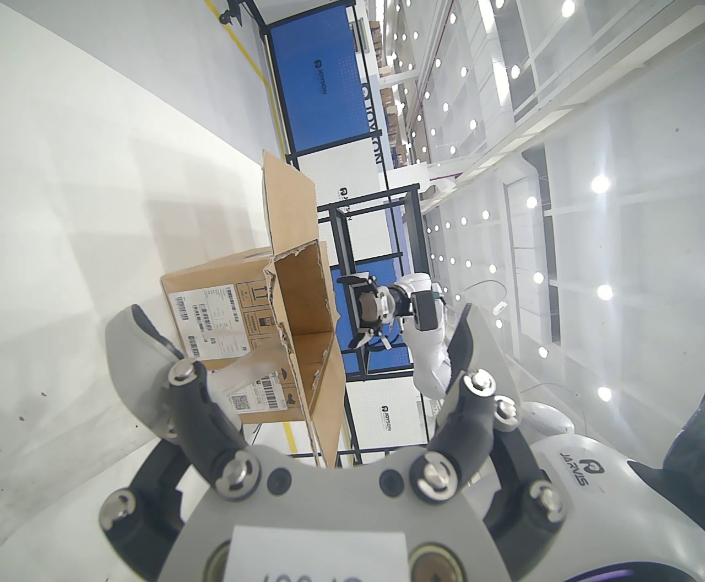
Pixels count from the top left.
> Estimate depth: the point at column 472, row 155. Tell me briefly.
Approximately 4.52 meters.
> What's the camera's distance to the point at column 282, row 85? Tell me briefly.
About 3.02 meters from the camera.
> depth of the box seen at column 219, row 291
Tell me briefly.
Approximately 0.33 meters.
